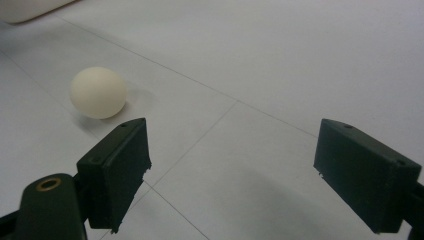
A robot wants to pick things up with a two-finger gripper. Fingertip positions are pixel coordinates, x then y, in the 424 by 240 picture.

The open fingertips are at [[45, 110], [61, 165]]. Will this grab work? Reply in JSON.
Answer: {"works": false, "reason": "misses"}

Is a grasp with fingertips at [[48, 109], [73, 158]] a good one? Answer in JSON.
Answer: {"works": false, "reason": "misses"}

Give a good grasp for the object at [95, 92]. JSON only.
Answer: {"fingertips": [[74, 128], [137, 84]]}

